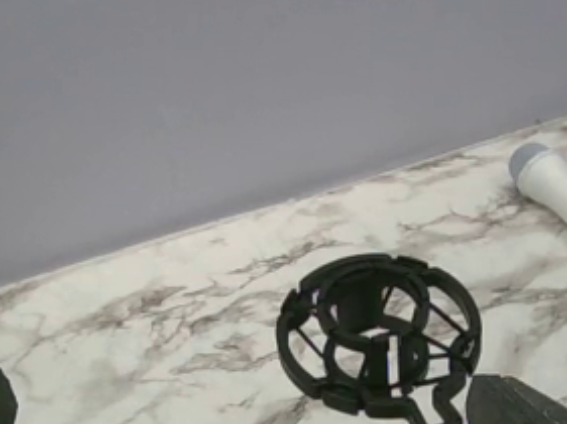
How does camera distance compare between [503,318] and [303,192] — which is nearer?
[503,318]

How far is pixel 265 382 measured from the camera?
0.590 meters

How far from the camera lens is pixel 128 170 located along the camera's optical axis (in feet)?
2.324

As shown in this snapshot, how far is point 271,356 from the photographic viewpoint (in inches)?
24.09

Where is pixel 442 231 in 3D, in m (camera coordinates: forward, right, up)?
(0.721, 0.145, -0.018)

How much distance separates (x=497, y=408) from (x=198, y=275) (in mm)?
581

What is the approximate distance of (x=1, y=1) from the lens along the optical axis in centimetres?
59.8

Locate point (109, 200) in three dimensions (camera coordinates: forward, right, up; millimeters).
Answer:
(717, -156, 9)

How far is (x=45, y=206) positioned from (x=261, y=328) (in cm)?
22.2

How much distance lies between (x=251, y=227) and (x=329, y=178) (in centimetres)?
10.1

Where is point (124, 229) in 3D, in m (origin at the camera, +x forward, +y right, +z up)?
(0.737, -0.148, -0.017)

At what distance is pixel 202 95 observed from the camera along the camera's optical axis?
2.294 ft

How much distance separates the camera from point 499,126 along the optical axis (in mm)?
847

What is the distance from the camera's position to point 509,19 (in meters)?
0.782

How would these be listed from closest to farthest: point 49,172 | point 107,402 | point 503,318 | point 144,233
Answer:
point 107,402, point 503,318, point 49,172, point 144,233

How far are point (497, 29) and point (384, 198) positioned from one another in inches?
7.70

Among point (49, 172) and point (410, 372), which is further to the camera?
point (49, 172)

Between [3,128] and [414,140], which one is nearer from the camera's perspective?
[3,128]

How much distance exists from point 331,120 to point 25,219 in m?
0.296

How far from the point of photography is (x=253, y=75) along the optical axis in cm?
70.8

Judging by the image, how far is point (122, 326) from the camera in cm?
65.5

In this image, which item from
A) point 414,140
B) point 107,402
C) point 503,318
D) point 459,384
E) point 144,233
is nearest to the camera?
point 459,384

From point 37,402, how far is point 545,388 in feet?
1.249
